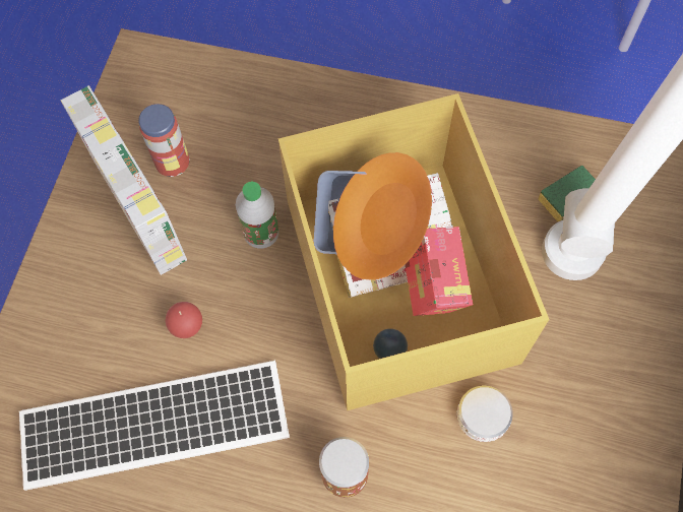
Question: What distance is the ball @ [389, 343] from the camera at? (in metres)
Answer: 1.4 m

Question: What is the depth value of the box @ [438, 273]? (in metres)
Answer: 1.3 m

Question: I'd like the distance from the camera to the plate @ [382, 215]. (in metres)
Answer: 1.4 m

